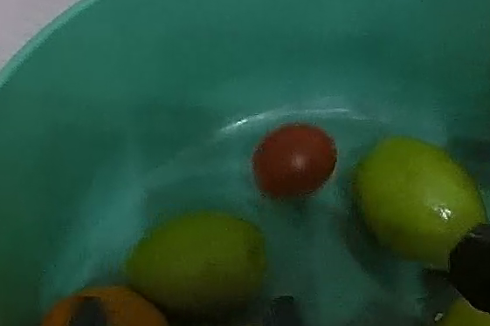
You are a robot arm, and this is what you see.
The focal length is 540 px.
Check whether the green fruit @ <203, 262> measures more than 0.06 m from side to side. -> nope
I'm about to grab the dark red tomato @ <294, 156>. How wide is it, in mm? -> I'd put it at 27 mm.
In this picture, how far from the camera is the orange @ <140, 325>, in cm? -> Its depth is about 14.9 cm.
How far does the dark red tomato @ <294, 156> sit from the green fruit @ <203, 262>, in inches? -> Roughly 1.8 in.
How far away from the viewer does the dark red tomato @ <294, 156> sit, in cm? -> Estimated at 16.9 cm.
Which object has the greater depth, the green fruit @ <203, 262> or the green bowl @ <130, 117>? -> the green bowl
